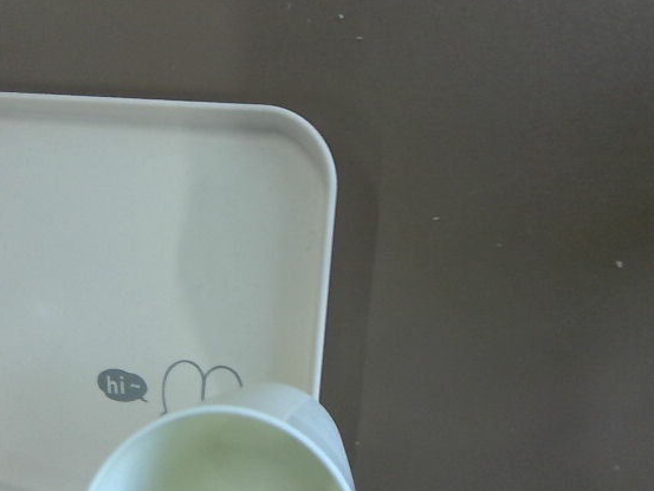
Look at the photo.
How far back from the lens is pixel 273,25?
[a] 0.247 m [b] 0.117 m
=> a
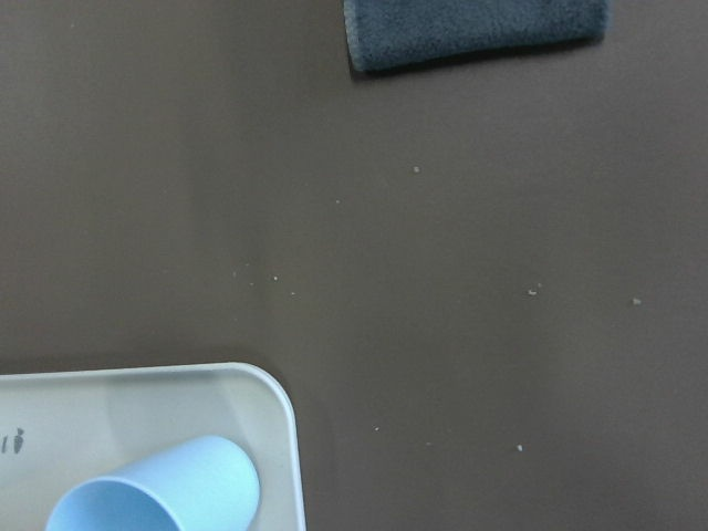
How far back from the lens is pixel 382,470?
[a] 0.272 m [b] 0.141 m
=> a
